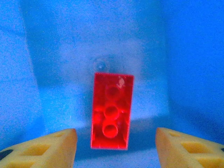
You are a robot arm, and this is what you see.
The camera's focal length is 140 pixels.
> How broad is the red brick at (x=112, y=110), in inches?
1.3in
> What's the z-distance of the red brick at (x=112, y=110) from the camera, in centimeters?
11.9cm
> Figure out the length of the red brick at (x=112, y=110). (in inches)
2.6in
